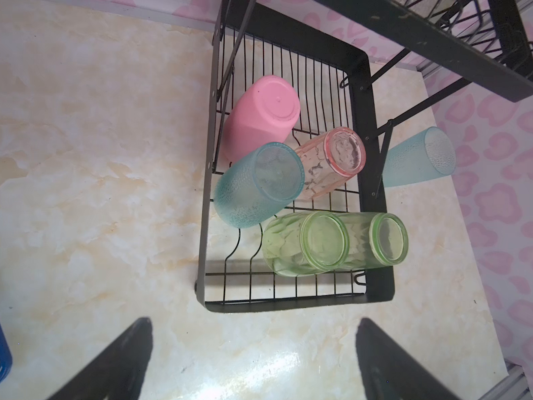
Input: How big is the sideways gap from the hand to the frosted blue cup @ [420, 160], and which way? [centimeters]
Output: right 27.6
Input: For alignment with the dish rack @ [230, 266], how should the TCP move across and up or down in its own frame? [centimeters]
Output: left 2.7 / down 13.1
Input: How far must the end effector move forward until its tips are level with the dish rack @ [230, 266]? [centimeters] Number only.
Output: 18.7
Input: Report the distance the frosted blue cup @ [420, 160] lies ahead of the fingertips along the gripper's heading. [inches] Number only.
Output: 11.3
